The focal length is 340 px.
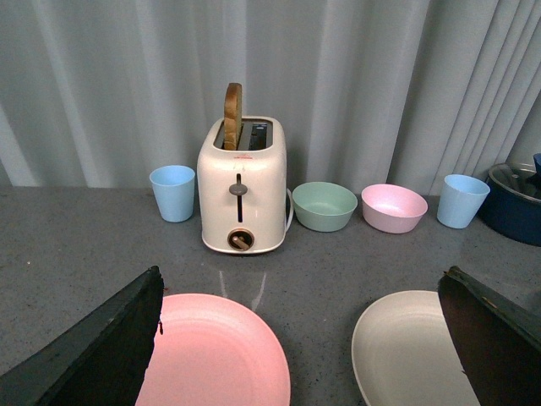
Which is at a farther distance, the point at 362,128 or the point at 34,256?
the point at 362,128

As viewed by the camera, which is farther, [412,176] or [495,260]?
[412,176]

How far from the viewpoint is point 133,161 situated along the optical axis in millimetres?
705

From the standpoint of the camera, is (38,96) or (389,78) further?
(38,96)

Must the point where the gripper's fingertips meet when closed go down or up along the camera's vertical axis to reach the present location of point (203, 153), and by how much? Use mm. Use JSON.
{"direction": "up", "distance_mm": 98}

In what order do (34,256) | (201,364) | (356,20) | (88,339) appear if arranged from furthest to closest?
(356,20) → (34,256) → (201,364) → (88,339)

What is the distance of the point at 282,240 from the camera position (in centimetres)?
54.5

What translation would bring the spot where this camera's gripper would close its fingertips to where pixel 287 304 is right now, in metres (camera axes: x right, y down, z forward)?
(0.015, 0.110, 0.361)

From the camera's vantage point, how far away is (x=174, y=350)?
396 mm

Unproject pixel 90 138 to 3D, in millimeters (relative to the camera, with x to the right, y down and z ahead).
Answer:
(-349, -136, 652)

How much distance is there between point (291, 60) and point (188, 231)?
359 mm

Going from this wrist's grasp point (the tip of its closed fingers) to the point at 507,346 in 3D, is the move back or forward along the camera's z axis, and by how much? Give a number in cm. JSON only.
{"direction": "back", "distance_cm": 2.7}

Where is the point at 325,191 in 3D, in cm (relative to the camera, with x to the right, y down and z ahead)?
(11.2, -3.3, 68.5)

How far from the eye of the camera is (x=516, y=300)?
0.483m

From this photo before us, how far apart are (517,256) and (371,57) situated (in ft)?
1.396

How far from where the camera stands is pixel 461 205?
60.8 cm

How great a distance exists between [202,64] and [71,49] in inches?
8.62

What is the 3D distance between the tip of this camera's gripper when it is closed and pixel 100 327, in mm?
55

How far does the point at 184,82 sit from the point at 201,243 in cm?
29.9

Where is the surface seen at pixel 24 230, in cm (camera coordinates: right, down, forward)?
(-42.9, 3.9, 58.2)

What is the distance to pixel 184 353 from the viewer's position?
392 mm

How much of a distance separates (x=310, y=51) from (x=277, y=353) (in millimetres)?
486

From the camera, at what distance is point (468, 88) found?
1.987 ft

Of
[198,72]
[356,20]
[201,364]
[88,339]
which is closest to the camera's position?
[88,339]

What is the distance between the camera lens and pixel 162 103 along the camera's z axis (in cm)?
61.2

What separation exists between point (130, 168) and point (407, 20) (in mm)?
587

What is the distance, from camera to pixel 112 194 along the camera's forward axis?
0.700m
